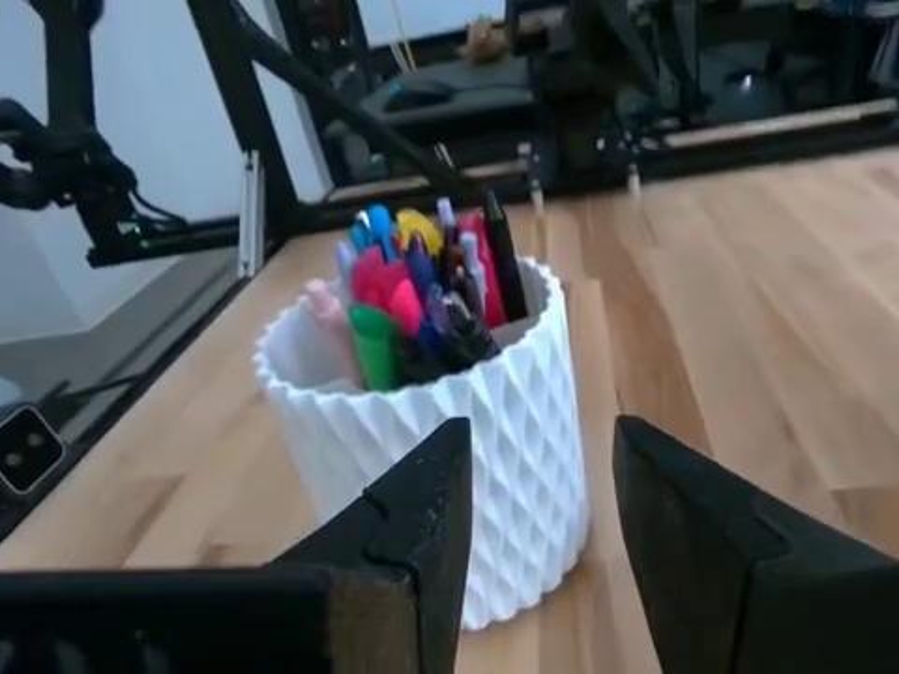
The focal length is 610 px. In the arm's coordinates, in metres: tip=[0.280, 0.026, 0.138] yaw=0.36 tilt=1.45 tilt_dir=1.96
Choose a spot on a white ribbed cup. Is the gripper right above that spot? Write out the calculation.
White ribbed cup: pixel (515, 468)
Going straight down, the gripper lands: below the image
Offset right in the image ≈ -0.014 m
Offset up in the image ≈ 0.078 m
Image right, in the arm's axes = (cos(yaw), sin(yaw)) = (cos(0.36), sin(0.36)) = (0.936, 0.352)
Image up, in the arm's axes = (-sin(yaw), cos(yaw)) = (-0.352, 0.936)
Move = offset right × image right + offset up × image up = -0.014 × (0.936, 0.352) + 0.078 × (-0.352, 0.936) = (-0.041, 0.068) m
New position = tip + move = (0.280, 0.026) + (-0.041, 0.068) = (0.239, 0.094) m
Length of the move = √((-0.041)² + 0.068²) = 0.079 m
Lined up (within 0.02 m)? 0.079 ≥ 0.02, so no
